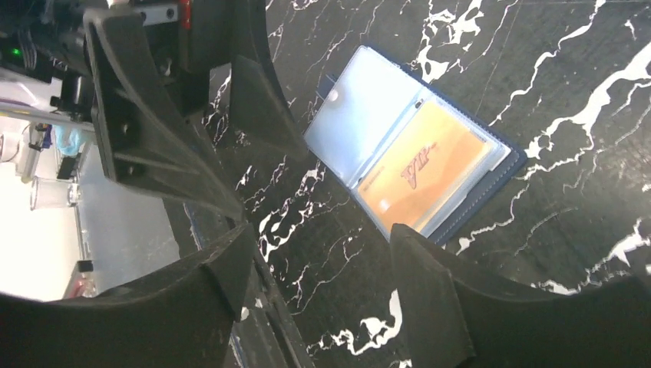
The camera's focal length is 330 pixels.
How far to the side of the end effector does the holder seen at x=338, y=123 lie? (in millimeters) right 13 mm
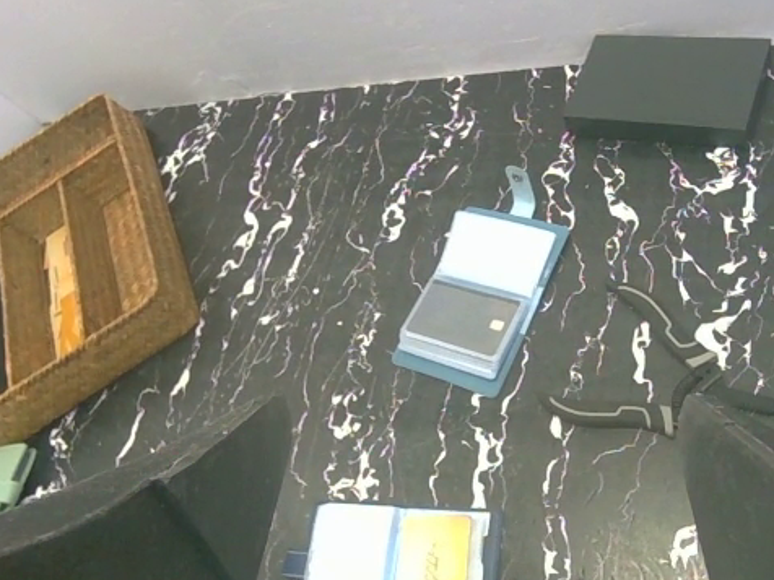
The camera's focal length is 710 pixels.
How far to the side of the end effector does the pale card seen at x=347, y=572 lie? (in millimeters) left 103 mm
